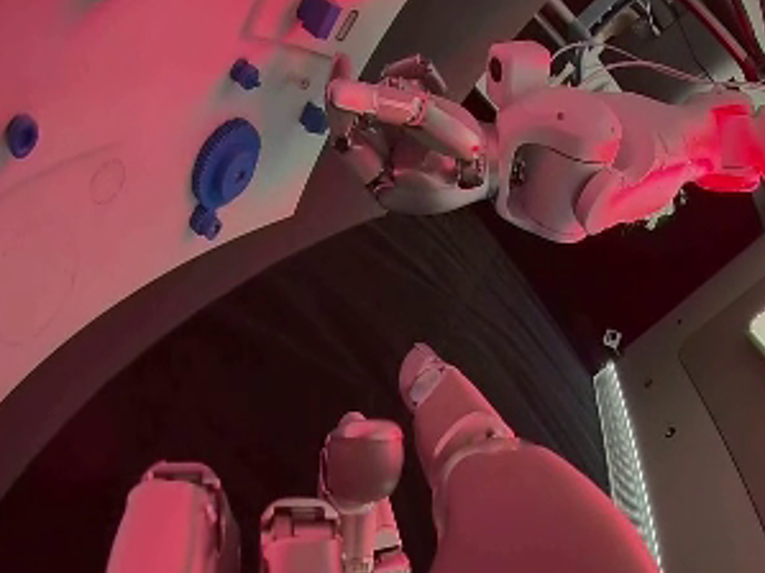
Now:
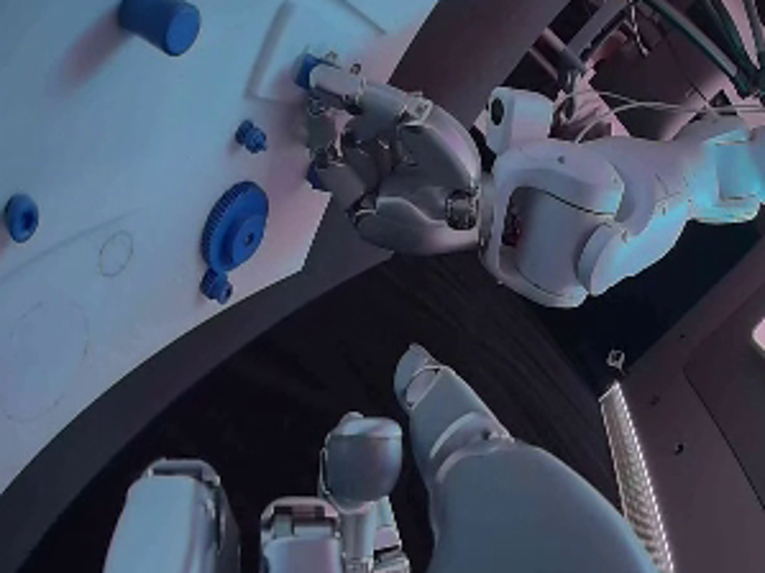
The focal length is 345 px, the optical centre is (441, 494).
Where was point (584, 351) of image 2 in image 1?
[580, 328]
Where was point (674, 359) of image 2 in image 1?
[669, 344]
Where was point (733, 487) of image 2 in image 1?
[721, 475]
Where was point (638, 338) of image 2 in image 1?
[635, 322]
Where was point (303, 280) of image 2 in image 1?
[294, 225]
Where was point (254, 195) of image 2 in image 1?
[246, 132]
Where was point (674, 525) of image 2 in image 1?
[662, 510]
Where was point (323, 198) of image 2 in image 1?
[318, 141]
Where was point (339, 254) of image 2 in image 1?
[332, 203]
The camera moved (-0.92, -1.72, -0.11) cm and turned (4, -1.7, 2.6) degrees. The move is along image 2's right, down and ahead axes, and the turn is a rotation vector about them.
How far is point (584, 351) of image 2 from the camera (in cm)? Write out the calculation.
Same point in image 1: (580, 328)
Lens distortion: too large to triangulate
Estimated depth ~ 285.7 cm
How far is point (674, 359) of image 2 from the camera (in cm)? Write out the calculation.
Same point in image 1: (669, 344)
Lens distortion: too large to triangulate
Estimated depth ~ 216.7 cm
